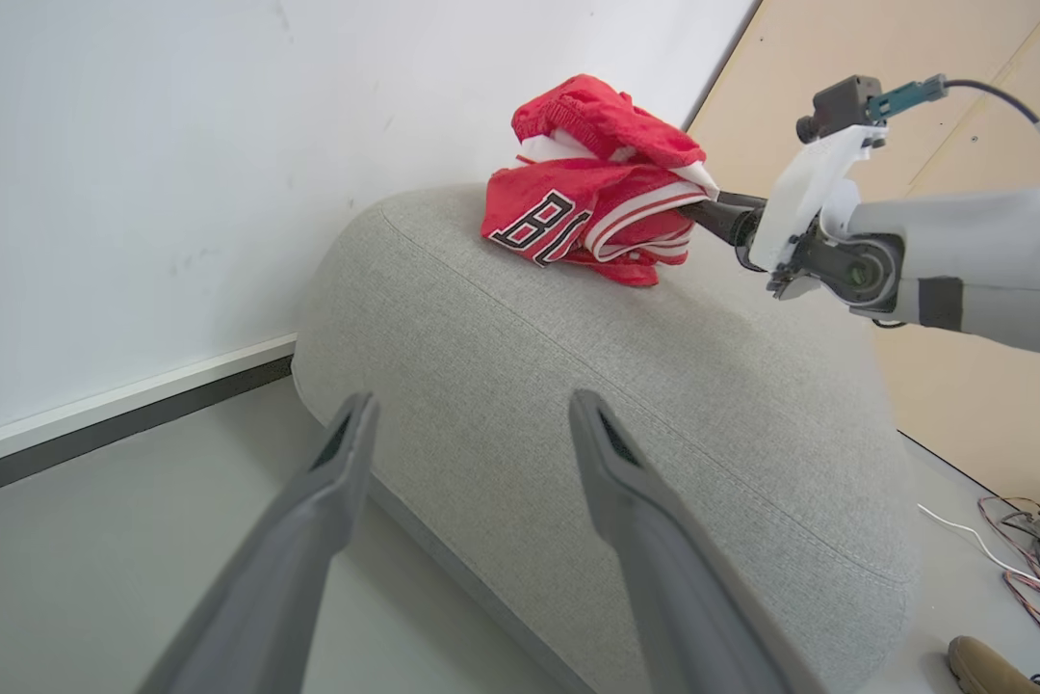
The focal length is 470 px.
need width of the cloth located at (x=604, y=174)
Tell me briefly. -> Something like 14.9 centimetres.
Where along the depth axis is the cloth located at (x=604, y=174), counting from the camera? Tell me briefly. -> Somewhere near 33.6 centimetres.
